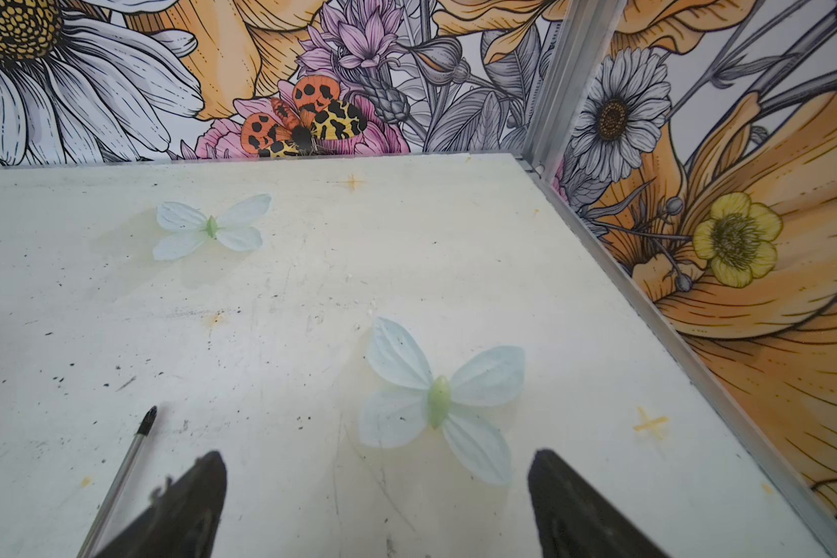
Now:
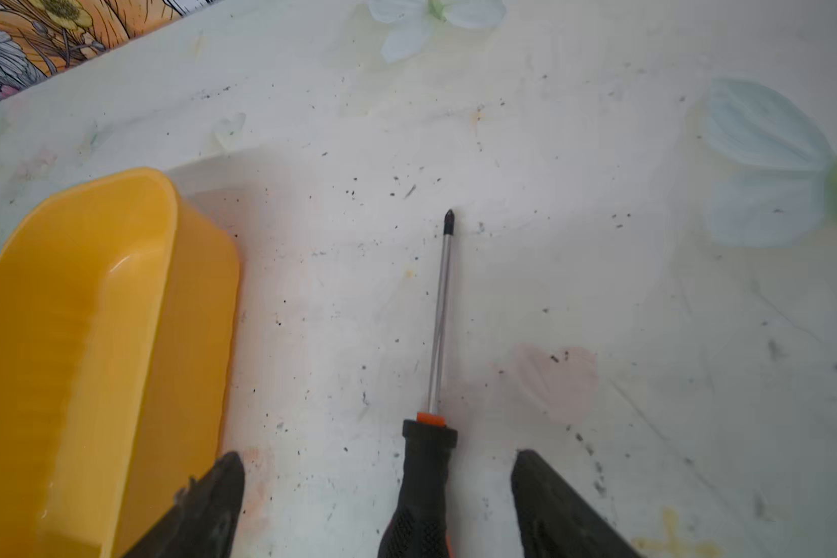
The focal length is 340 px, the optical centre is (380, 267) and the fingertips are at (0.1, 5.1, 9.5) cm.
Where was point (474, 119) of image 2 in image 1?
[212, 321]
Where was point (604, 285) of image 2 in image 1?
[277, 489]
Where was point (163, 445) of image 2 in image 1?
out of view
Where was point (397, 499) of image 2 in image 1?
out of view
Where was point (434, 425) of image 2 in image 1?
out of view
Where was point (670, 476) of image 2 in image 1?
out of view
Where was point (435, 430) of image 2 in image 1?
out of view
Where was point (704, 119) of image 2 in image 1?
[368, 344]
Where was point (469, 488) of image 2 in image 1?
out of view
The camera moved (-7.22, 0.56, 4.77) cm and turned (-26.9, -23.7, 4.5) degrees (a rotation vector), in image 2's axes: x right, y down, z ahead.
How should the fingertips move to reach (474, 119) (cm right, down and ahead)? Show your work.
Same point in image 1: (212, 321)
Lens distortion: small
Without the rotation = (212, 321) rotated by (26.9, 23.7, -4.5) degrees = (362, 165)
Shift in x = 362 - 474 = -112 px
Pixels from centre = 362 - 380 = -18 px
Depth = (focal length * move right - pixels from centre * move ahead) / shift = (340 * (-7.22) - (-18) * 4.77) / (-112) = (-2454.8 - (-85.86)) / (-112) = -2368.94 / (-112) = 21.2 cm
Right of the camera ~ 5.8 cm
Down from the camera ~ -8.6 cm
Offset = (right, down, depth) - fingertips = (5.8, -8.6, 21.2) - (0.1, 5.1, 9.5) = (5.7, -13.7, 11.7) cm
Between the fingers? no
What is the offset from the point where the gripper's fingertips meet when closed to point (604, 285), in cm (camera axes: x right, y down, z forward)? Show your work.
Same point in image 1: (277, 489)
Lens distortion: small
Without the rotation = (277, 489) rotated by (26.9, 23.7, -4.5) degrees = (437, 301)
Shift in x = 437 - 604 = -167 px
Pixels from centre = 437 - 380 = 57 px
Depth = (focal length * move right - pixels from centre * move ahead) / shift = (340 * (-7.22) - 57 * 4.77) / (-167) = (-2454.8 - 271.89) / (-167) = -2726.69 / (-167) = 16.3 cm
Right of the camera = (x - centre x) * depth / focal length = (604 - 380) * 16.3 / 340 = 10.7 cm
Down from the camera = (y - centre y) * depth / focal length = (285 - 267) * 16.3 / 340 = 0.9 cm
Offset = (right, down, depth) - fingertips = (10.7, 0.9, 16.3) - (0.1, 5.1, 9.5) = (10.6, -4.2, 6.8) cm
Between the fingers? no
